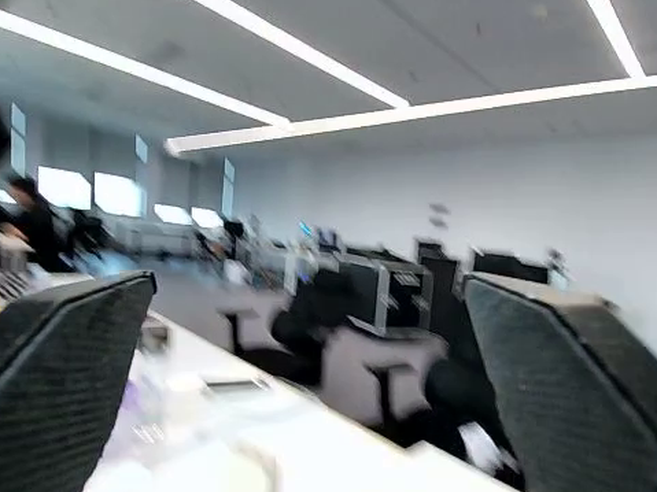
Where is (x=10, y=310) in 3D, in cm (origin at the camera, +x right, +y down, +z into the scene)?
(-5.0, 1.0, 6.3)

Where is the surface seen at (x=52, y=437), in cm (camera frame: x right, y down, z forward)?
(-4.2, 2.9, 6.0)

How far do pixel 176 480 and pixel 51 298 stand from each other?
0.612 m

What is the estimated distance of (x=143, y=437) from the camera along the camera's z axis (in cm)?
65.1

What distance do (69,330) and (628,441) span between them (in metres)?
0.080

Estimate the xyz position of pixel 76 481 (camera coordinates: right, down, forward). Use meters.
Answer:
(-0.042, 0.040, 0.067)

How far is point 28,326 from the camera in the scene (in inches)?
2.31

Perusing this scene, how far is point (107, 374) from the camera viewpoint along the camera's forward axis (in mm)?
75

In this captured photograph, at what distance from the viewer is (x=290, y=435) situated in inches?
28.77

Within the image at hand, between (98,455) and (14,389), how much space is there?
0.028 metres

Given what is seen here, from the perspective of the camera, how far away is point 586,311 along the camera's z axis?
0.223 ft

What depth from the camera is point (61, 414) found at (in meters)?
0.062

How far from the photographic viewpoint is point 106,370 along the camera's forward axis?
7.4 centimetres

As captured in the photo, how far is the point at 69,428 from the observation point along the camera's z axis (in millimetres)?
64

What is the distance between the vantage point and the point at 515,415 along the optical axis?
0.077m
